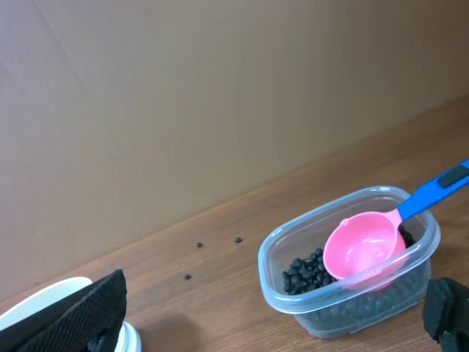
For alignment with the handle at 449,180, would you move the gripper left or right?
right
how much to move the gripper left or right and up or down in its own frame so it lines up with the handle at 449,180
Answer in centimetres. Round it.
14 centimetres to the right, 4 centimetres down
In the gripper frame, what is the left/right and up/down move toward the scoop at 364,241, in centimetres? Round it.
8 centimetres to the right, 11 centimetres down
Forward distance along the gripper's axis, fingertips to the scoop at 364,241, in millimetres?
about 177 millimetres
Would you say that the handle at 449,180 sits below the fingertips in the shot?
no
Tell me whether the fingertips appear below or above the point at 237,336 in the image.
above
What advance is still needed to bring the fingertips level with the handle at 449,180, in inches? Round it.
about 6 inches
